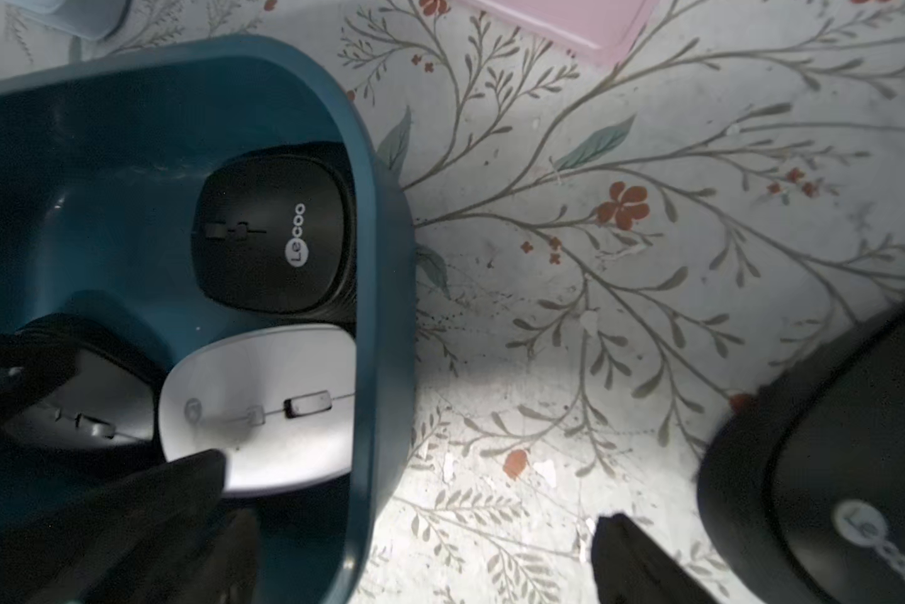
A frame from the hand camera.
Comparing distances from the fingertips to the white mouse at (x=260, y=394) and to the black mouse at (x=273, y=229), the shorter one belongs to the white mouse.
